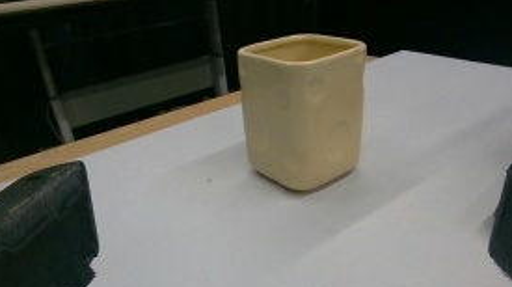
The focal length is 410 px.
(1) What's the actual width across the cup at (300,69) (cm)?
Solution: I'd estimate 9.7 cm.
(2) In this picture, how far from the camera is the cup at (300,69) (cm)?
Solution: 27.9 cm or so.
